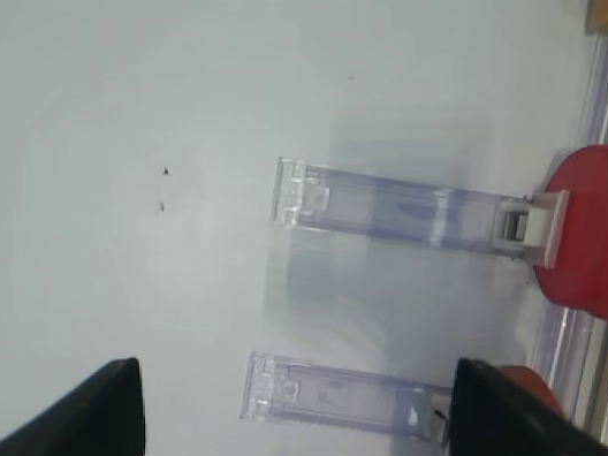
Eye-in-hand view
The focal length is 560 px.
I want to know how far the tomato slice near (605,248) is from the camera. Answer in a sentence. Answer: In this image, the depth of the tomato slice near (605,248) is roughly 24.6 centimeters.
left or right of the jaws: the tomato slice near (605,248)
Answer in a sentence. Answer: The tomato slice near (605,248) is positioned to the gripper's right.
